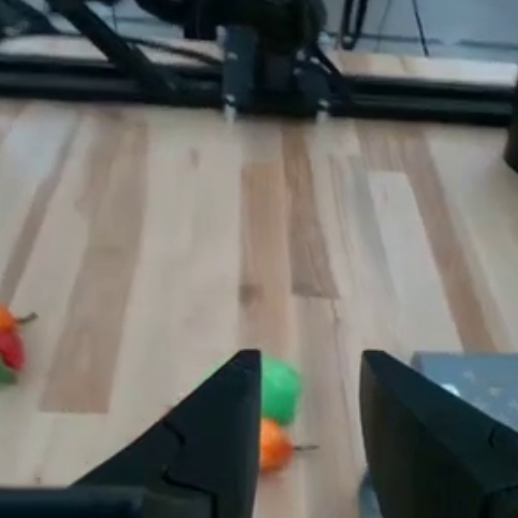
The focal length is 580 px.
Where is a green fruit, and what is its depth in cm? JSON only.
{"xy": [279, 372], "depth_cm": 39.2}
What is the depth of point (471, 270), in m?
0.512
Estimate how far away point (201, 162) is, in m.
0.594
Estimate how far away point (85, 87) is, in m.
0.658
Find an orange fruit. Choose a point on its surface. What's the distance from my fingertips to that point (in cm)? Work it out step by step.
Where the fingertips would meet: pixel (313, 374), depth ≈ 10.9 cm
Orange fruit: pixel (275, 439), depth ≈ 35.4 cm
Forward = object depth - fingertip depth = 35.4 - 10.9 = 24.5 cm
Right of the fingertips ≈ 0.0 cm
Down from the fingertips ≈ 8.2 cm
Total distance = sqrt(forward^2 + right^2 + down^2) = sqrt(24.5^2 + 0.0^2 + 8.2^2) = 25.8 cm
